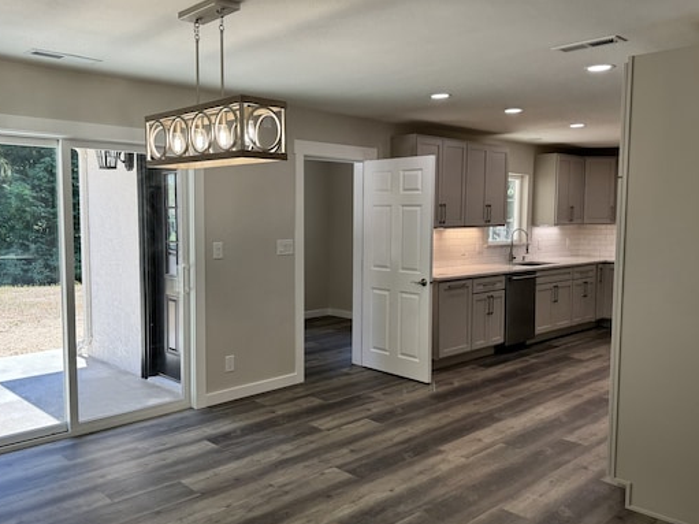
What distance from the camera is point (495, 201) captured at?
6841 millimetres

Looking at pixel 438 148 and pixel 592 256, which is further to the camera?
pixel 592 256

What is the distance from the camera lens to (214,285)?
4.69 m

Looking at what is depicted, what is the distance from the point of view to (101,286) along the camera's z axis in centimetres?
439

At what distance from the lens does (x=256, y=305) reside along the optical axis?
4998 mm

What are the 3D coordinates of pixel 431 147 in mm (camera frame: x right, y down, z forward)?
(815, -1145, 6034)

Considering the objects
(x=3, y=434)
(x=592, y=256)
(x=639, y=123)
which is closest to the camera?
(x=639, y=123)

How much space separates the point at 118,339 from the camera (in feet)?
15.1

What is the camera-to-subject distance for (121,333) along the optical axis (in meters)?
4.63

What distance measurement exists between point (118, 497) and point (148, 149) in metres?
1.85

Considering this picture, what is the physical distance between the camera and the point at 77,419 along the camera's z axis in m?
4.09

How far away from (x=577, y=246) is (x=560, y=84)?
488 centimetres

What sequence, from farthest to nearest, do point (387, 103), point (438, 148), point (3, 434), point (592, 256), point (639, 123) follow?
point (592, 256) > point (438, 148) > point (387, 103) > point (3, 434) > point (639, 123)

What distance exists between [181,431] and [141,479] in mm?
759

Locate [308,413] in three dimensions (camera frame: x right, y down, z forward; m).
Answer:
(-0.31, 1.15, 4.55)

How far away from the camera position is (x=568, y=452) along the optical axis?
12.8 ft

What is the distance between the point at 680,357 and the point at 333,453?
6.68 ft

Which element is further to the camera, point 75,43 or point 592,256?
point 592,256

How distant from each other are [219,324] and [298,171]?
150 cm

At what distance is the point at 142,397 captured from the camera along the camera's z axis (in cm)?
460

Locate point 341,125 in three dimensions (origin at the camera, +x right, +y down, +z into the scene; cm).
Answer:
(-8, -127, 558)

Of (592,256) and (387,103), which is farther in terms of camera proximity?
(592,256)

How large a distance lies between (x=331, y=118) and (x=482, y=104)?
1.33 metres
